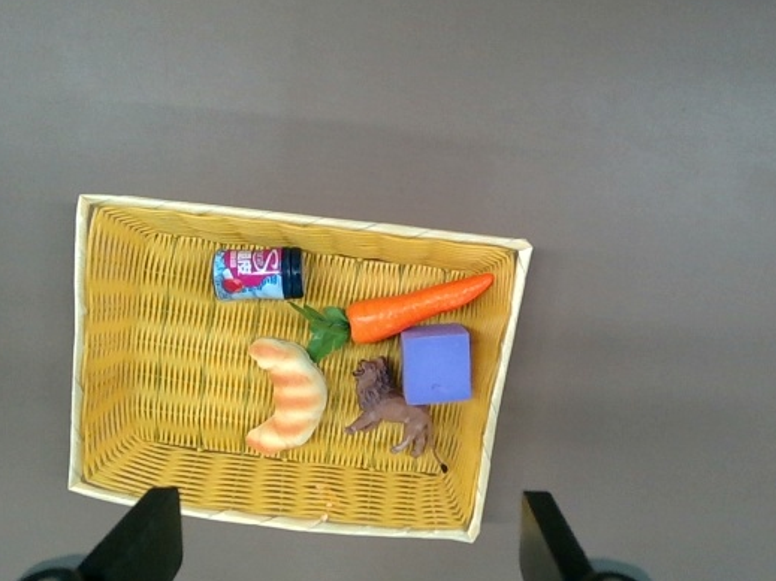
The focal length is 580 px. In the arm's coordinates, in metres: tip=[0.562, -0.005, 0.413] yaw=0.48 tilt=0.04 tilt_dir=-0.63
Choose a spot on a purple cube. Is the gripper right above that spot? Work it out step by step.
Purple cube: at (437, 351)
Where the gripper would land: (372, 291)
Gap right in the picture ≈ 0.057 m
Gap up in the picture ≈ -0.048 m
Picture right, in the arm's axes = (cos(yaw), sin(yaw)) = (cos(0.48), sin(0.48)) = (0.887, 0.462)
Picture up, in the arm's axes = (-sin(yaw), cos(yaw)) = (-0.462, 0.887)
Move = gap right × picture right + gap up × picture up = 0.057 × (0.887, 0.462) + (-0.048) × (-0.462, 0.887) = (0.073, -0.016) m
Goal = tip + move = (0.562, -0.005) + (0.073, -0.016) = (0.635, -0.021) m
Length of the move = √(0.073² + (-0.016)²) = 0.075 m
Lined up (within 0.02 m)? 0.075 ≥ 0.02, so no
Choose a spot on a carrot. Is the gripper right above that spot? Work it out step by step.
Carrot: at (373, 320)
Where the gripper would land: (372, 291)
Gap right in the picture ≈ 0.000 m
Gap up in the picture ≈ -0.021 m
Picture right, in the arm's axes = (cos(yaw), sin(yaw)) = (cos(0.48), sin(0.48)) = (0.887, 0.462)
Picture up, in the arm's axes = (-sin(yaw), cos(yaw)) = (-0.462, 0.887)
Move = gap right × picture right + gap up × picture up = 0.000 × (0.887, 0.462) + (-0.021) × (-0.462, 0.887) = (0.010, -0.019) m
Goal = tip + move = (0.562, -0.005) + (0.010, -0.019) = (0.572, -0.024) m
Length of the move = √(0.010² + (-0.019)²) = 0.021 m
Lined up (within 0.02 m)? 0.021 ≥ 0.02, so no
